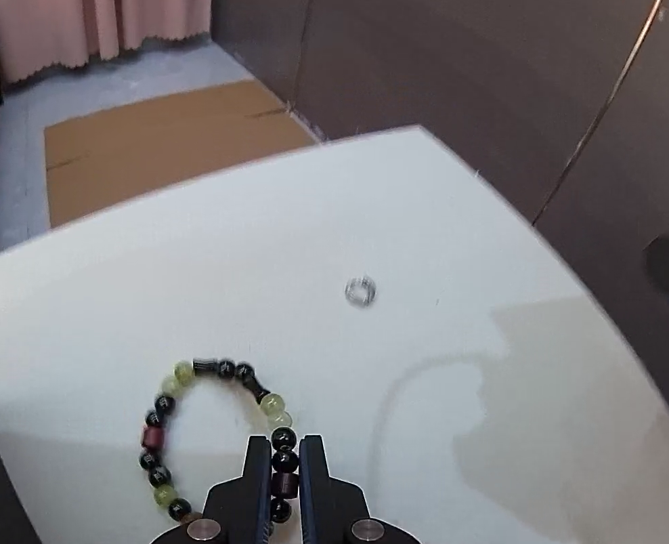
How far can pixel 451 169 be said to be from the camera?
27.0cm

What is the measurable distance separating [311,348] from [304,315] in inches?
0.63

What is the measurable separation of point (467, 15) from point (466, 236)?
55.3 centimetres

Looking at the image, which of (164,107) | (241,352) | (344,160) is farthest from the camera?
(164,107)

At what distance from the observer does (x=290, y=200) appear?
0.721 ft

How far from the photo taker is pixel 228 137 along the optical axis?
1.010 metres

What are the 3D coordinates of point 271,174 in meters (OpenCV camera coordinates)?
(-0.034, -0.056, 0.231)

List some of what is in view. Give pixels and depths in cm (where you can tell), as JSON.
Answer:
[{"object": "dark wall", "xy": [482, 5]}, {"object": "small silver ring", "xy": [361, 290]}, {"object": "white table", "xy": [414, 222], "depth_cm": 22.8}]

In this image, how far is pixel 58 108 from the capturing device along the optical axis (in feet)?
3.368

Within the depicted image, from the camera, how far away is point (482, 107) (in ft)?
2.048

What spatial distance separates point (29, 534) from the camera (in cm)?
8.9

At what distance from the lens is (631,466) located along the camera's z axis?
15.9cm

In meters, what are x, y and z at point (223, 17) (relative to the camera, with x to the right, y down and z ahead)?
(-0.363, -0.953, 1.294)

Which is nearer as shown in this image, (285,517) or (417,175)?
(285,517)

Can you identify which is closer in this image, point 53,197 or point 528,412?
point 528,412

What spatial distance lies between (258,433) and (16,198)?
3.177 feet

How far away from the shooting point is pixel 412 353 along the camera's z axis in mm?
176

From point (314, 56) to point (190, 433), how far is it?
102.8 cm
